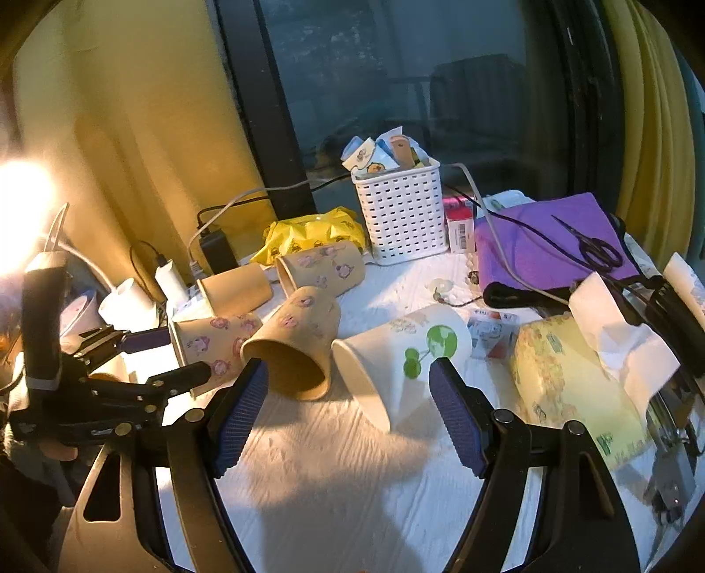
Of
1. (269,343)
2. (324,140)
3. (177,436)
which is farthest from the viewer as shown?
(324,140)

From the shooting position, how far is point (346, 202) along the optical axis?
0.410m

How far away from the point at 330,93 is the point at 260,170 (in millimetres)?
219

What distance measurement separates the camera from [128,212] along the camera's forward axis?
0.974 feet

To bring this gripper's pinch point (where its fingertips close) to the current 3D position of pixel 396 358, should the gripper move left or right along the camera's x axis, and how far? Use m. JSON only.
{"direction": "right", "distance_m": 0.026}

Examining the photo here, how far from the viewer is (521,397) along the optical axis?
15.3 centimetres

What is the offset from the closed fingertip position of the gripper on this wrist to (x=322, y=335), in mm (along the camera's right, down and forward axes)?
(-21, -2, 75)

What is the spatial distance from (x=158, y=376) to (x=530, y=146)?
1.017 metres

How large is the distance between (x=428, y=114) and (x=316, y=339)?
1.958ft

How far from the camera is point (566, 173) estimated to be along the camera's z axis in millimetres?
583

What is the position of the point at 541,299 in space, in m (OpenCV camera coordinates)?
(0.183, 0.009, 0.212)

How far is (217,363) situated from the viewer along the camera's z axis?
7.86 inches

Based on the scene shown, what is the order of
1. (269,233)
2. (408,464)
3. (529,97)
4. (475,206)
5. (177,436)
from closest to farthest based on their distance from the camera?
(177,436), (408,464), (475,206), (269,233), (529,97)

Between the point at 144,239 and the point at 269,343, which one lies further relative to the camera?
the point at 144,239

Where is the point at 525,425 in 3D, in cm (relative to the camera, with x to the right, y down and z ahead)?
(5.5, 4.2, 6.4)

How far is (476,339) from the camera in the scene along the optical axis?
0.707 ft

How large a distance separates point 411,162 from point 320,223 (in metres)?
0.135

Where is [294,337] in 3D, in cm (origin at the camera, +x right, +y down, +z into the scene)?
(-3.8, 3.3, 18.4)

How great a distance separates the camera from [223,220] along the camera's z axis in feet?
1.118

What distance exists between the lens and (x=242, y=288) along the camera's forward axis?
0.301 m

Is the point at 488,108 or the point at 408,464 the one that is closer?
the point at 408,464

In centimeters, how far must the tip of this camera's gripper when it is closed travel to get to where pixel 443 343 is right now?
7.0

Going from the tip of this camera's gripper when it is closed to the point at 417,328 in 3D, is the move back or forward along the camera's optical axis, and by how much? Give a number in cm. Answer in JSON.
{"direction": "forward", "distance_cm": 4.0}

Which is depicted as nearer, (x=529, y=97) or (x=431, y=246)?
(x=431, y=246)

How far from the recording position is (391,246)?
32.7cm

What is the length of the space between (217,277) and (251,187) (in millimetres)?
129

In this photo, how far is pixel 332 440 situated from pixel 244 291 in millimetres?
198
